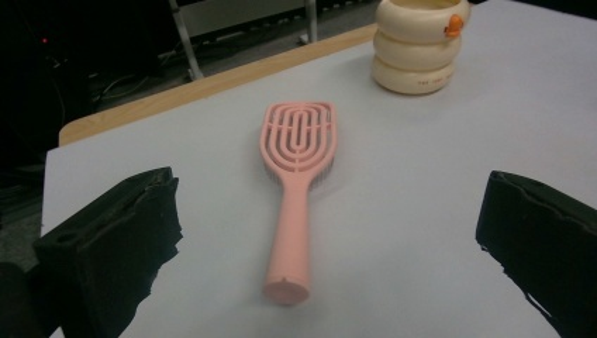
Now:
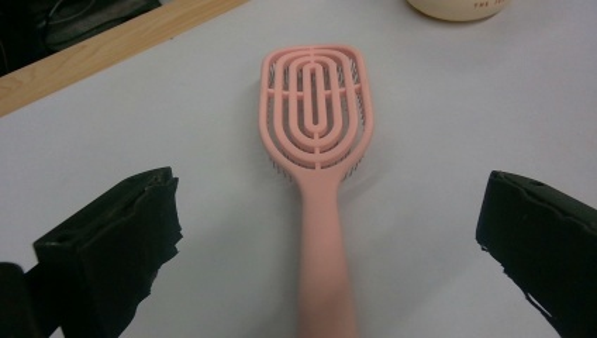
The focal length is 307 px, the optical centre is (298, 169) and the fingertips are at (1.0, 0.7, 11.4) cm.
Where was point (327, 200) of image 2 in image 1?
[300, 189]
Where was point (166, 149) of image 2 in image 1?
[187, 167]
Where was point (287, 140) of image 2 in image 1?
[278, 153]
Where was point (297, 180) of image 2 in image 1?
[281, 179]
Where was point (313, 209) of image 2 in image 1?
[289, 194]
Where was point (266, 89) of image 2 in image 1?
[267, 123]
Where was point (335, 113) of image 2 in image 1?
[312, 139]
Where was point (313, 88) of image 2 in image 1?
[299, 124]
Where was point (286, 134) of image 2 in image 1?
[277, 150]
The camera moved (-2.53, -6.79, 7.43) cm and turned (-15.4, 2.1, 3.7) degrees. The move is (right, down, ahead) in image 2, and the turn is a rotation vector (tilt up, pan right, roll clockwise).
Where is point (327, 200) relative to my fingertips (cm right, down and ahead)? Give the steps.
In image 1: (300, 189)
Lens distortion: small
Corrected for the turn = (300, 189) rotated by (15.4, -2.1, -3.7) degrees = (287, 106)
Disparity in y = 106 - 200 = -94 px
Pixels from centre = 106 - 169 = -63 px
Depth = (focal length × move down - pixels from centre × move ahead) / disparity = (307 × (-6.79) - (-63) × 7.43) / (-94) = (-2084.53 - (-468.09)) / (-94) = -1616.44 / (-94) = 17.2 cm
Right of the camera = (x - centre x) × depth / focal length = (327 - 298) × 17.2 / 307 = 1.6 cm
Down from the camera = (y - centre y) × depth / focal length = (200 - 169) × 17.2 / 307 = 1.7 cm
Offset = (right, down, depth) - fingertips = (1.6, 1.7, 17.2) - (1.0, 0.7, 11.4) = (0.6, 1.0, 5.8) cm
Between the fingers? no
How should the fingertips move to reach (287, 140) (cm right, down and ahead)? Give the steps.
In image 1: (278, 153)
Lens distortion: small
Corrected for the turn = (278, 153) rotated by (15.4, -2.1, -3.7) degrees = (261, 69)
Disparity in y = 69 - 140 = -71 px
Pixels from centre = 69 - 169 = -100 px
Depth = (focal length × move down - pixels from centre × move ahead) / disparity = (307 × (-6.79) - (-100) × 7.43) / (-71) = (-2084.53 - (-743)) / (-71) = -1341.53 / (-71) = 18.9 cm
Right of the camera = (x - centre x) × depth / focal length = (287 - 298) × 18.9 / 307 = -0.7 cm
Down from the camera = (y - centre y) × depth / focal length = (140 - 169) × 18.9 / 307 = -1.8 cm
Offset = (right, down, depth) - fingertips = (-0.7, -1.8, 18.9) - (1.0, 0.7, 11.4) = (-1.7, -2.5, 7.5) cm
Between the fingers? no
